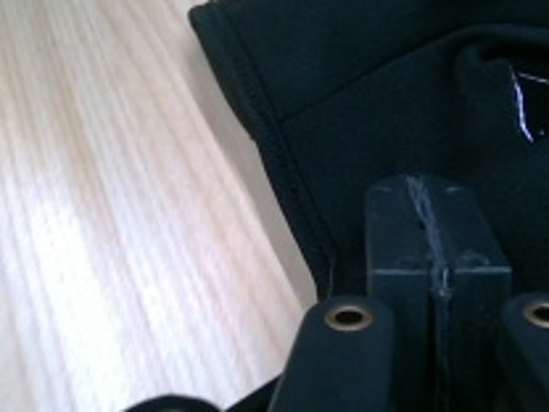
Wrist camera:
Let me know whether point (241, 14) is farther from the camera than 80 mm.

yep

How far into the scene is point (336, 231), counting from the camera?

9.8 cm

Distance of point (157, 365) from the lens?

11.3 cm

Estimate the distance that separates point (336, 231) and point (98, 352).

5.2 cm

